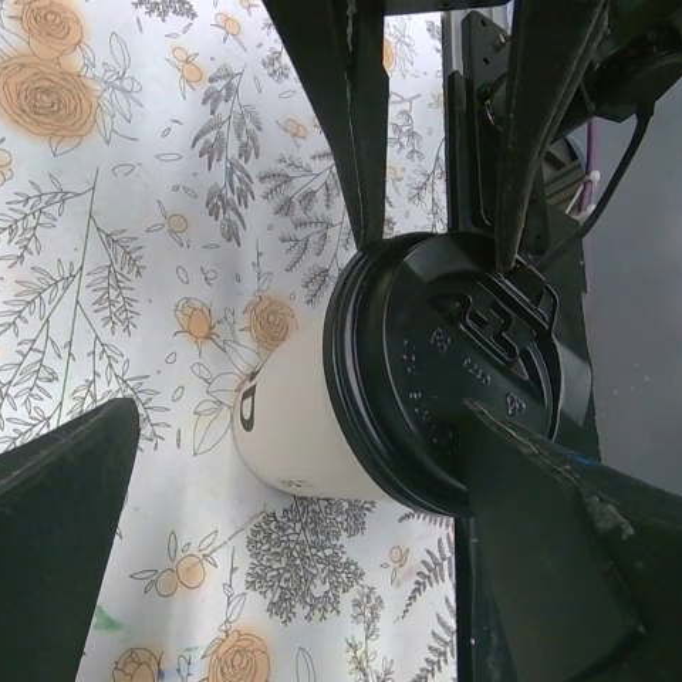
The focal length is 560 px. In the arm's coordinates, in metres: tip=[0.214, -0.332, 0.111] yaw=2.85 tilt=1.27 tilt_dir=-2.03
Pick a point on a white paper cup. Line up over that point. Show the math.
White paper cup: pixel (289, 436)
Going straight down, the gripper lands at: (185, 460)
Error right in the picture ≈ 0.020 m
Error up in the picture ≈ 0.003 m
Picture right, in the arm's axes = (cos(yaw), sin(yaw)) = (cos(2.85), sin(2.85)) = (-0.958, 0.287)
Picture up, in the arm's axes = (-sin(yaw), cos(yaw)) = (-0.287, -0.958)
Move = error right × picture right + error up × picture up = 0.020 × (-0.958, 0.287) + 0.003 × (-0.287, -0.958) = (-0.020, 0.003) m
Target = tip + move = (0.214, -0.332) + (-0.020, 0.003) = (0.194, -0.329) m
Length of the move = √((-0.020)² + 0.003²) = 0.02022 m
Already lined up (within 0.02 m)? 0.02022 ≥ 0.02, so no
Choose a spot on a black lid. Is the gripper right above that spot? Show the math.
Black lid: pixel (431, 333)
Going straight down, the gripper lands at: (185, 460)
Error right in the picture ≈ 0.028 m
Error up in the picture ≈ 0.021 m
Picture right, in the arm's axes = (cos(yaw), sin(yaw)) = (cos(2.85), sin(2.85)) = (-0.958, 0.287)
Picture up, in the arm's axes = (-sin(yaw), cos(yaw)) = (-0.287, -0.958)
Move = error right × picture right + error up × picture up = 0.028 × (-0.958, 0.287) + 0.021 × (-0.287, -0.958) = (-0.033, -0.012) m
Target = tip + move = (0.214, -0.332) + (-0.033, -0.012) = (0.181, -0.344) m
Length of the move = √((-0.033)² + (-0.012)²) = 0.035 m
Lined up (within 0.02 m)? 0.035 ≥ 0.02, so no
